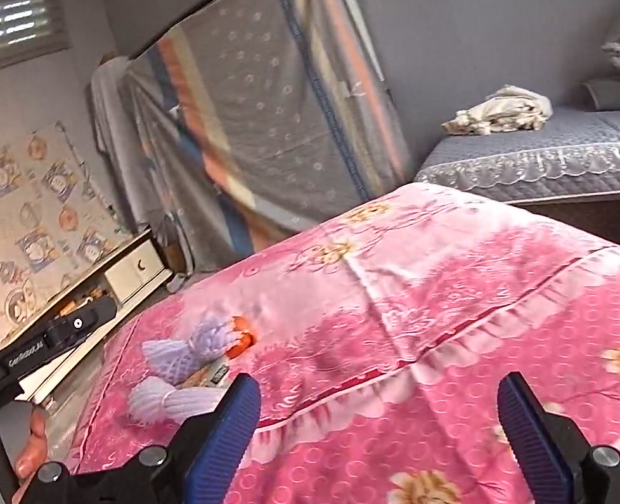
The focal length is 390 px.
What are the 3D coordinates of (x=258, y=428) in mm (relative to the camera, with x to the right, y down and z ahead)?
(-52, 159, 329)

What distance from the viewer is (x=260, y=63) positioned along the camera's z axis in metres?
1.887

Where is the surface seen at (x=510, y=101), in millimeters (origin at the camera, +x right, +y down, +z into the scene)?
(865, -694, 1485)

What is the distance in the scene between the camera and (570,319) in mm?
265

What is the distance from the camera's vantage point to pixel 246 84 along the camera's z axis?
198.6cm

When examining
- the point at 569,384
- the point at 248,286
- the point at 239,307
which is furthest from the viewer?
the point at 248,286

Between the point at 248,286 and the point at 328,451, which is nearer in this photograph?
the point at 328,451

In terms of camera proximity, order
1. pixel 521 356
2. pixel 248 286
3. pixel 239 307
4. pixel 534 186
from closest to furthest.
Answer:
pixel 521 356, pixel 239 307, pixel 248 286, pixel 534 186

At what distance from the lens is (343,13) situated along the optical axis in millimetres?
1667

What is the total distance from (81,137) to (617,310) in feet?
10.851

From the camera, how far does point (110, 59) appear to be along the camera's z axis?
257.8 centimetres

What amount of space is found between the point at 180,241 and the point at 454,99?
208.4cm

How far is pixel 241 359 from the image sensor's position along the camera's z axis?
0.455 meters

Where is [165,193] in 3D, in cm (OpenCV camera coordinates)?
(-103.9, -41.7, 263.4)

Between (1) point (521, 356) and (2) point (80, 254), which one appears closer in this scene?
(1) point (521, 356)

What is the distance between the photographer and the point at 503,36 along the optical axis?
5.591ft

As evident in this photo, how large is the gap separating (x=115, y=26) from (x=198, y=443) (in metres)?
3.834

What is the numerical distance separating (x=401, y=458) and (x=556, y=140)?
1322 millimetres

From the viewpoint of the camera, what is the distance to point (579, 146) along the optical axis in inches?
40.94

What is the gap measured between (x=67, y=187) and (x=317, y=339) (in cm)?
279.1

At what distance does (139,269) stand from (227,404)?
116.51 inches

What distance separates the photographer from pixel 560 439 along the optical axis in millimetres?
67

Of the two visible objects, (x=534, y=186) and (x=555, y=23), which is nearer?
(x=534, y=186)
